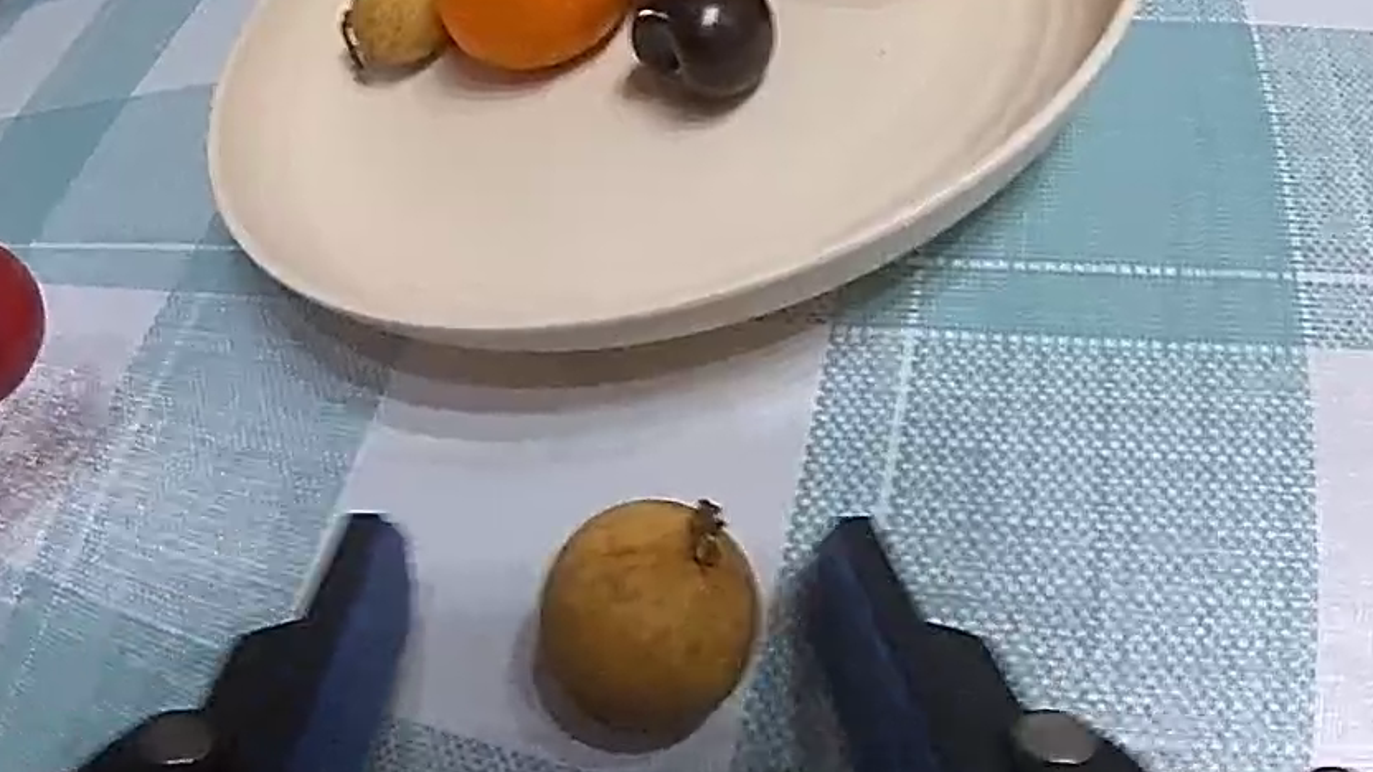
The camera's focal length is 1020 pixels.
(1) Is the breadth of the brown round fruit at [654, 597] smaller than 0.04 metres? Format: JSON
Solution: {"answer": true}
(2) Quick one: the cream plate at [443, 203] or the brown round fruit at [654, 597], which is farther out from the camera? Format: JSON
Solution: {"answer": "cream plate"}
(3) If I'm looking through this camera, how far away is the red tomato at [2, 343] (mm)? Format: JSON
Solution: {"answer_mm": 151}
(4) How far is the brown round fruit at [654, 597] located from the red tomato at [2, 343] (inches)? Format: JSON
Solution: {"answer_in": 4.7}
